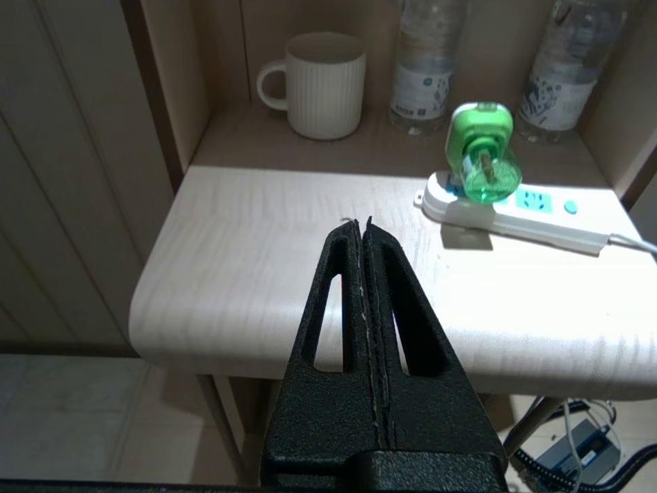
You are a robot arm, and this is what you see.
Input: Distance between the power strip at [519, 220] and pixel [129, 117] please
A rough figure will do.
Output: ~56 cm.
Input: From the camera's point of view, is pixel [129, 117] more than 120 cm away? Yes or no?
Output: No.
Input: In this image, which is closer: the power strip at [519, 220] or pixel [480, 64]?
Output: The power strip at [519, 220].
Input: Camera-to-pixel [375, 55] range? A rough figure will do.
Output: ~55 cm.
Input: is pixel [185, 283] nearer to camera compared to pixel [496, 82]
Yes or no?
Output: Yes.
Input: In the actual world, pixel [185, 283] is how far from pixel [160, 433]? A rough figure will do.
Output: ~85 cm.
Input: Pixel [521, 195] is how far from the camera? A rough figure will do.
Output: ~43 cm.
